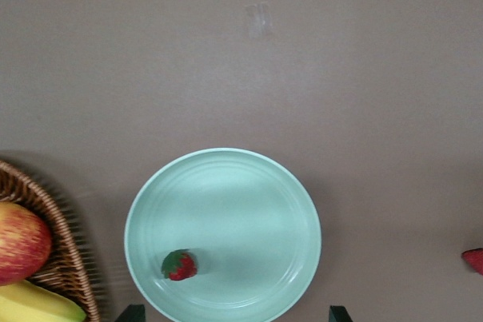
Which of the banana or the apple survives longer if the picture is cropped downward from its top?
the banana
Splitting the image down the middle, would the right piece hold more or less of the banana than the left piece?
less
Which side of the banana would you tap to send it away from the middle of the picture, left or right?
right
